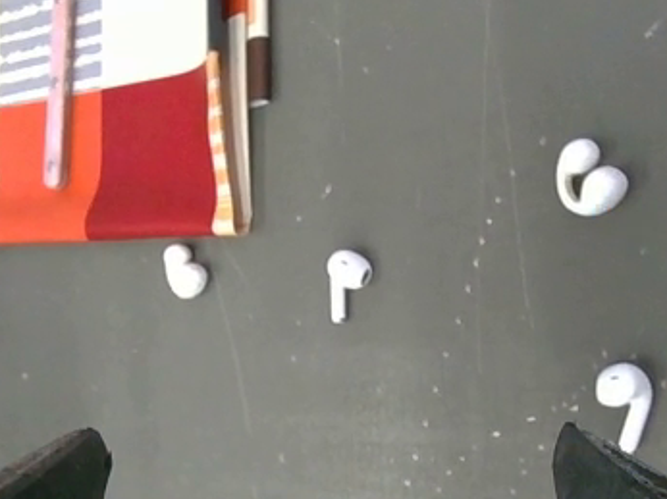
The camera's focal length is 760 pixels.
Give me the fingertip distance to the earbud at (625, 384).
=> 151 mm.
